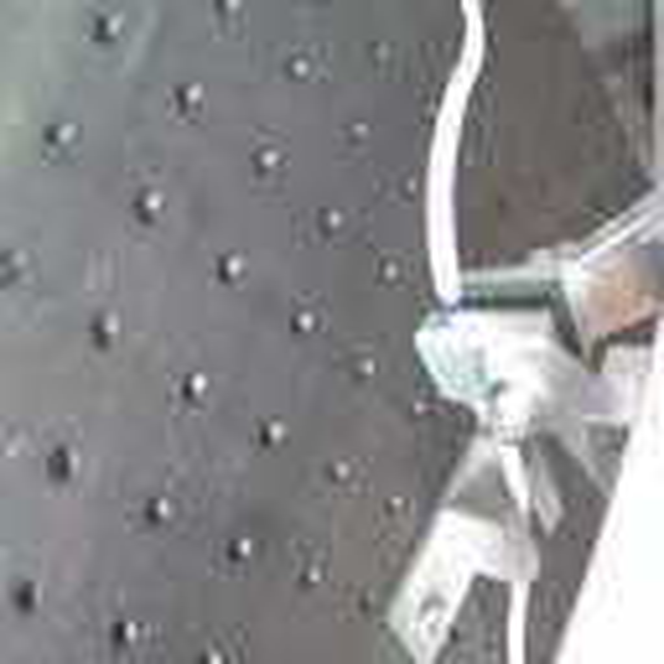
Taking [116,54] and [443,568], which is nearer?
[116,54]

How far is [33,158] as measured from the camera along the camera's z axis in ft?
0.358

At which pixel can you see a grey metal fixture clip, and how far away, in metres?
(485, 557), 0.182 metres

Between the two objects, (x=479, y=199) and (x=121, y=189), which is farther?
(x=479, y=199)

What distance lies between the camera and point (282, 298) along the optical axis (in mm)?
149

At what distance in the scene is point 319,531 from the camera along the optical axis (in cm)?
15.4

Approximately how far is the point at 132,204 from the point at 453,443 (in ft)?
0.424

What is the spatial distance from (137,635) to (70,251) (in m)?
0.071

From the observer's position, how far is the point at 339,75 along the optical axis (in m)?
0.162

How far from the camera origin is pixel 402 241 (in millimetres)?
176

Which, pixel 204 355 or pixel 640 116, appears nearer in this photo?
pixel 204 355

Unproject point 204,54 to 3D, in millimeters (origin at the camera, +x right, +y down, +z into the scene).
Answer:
(-32, -55, 135)

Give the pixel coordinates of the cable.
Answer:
(443, 163)

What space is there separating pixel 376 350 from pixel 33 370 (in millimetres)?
100

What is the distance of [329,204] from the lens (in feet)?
0.520

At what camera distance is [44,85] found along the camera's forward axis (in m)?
0.110

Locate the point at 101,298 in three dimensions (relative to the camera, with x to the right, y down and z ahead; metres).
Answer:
(-0.052, -0.006, 0.119)

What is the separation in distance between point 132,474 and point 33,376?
0.029m

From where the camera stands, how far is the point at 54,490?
11.1 cm
